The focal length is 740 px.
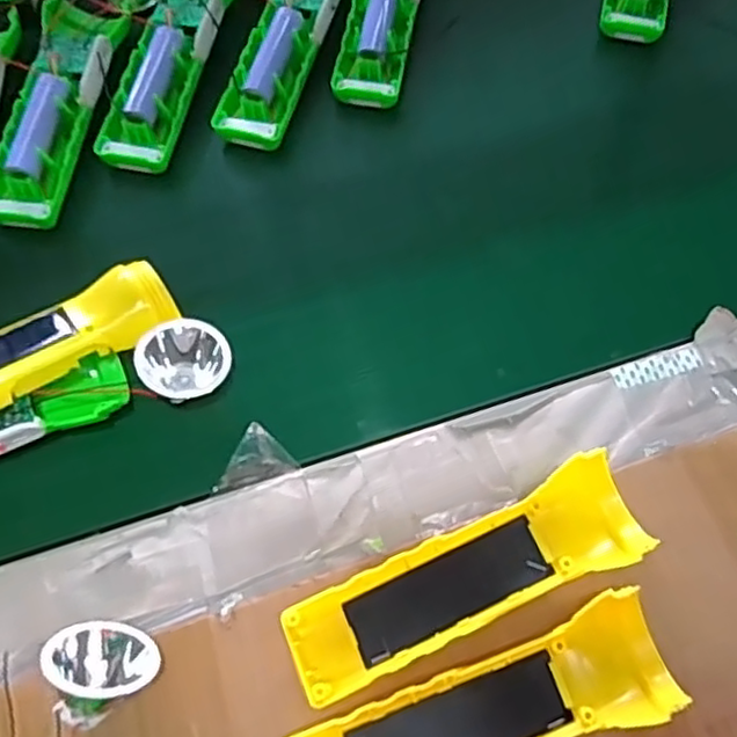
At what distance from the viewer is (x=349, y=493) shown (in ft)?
1.21

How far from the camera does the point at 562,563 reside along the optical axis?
32.2cm

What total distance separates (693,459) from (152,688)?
10.67 inches

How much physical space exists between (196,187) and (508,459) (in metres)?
0.25

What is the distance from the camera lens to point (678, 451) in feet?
1.18

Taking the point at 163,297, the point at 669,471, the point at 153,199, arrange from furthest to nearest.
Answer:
the point at 153,199 → the point at 163,297 → the point at 669,471

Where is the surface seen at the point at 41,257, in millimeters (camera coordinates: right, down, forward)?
(-189, -65, 458)

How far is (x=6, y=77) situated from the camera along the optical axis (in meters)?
0.47

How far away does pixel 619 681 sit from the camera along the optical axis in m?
0.31

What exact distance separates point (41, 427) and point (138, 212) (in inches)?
5.79

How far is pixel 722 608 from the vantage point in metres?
0.33

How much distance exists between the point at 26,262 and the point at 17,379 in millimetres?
110

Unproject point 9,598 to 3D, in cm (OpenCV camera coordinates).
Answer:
(-16.3, 10.5, 36.6)

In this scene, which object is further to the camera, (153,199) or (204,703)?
(153,199)

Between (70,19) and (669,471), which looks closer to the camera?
(669,471)

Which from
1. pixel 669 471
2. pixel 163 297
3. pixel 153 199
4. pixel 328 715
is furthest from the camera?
pixel 153 199

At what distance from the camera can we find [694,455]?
0.36m

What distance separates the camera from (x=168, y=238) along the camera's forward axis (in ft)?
1.50

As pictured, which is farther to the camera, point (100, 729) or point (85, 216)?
point (85, 216)

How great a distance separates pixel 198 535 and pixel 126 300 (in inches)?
4.85

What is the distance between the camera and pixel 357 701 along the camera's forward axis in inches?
12.33

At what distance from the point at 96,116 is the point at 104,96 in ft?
0.04

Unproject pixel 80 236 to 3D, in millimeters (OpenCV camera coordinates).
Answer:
(-168, -78, 461)
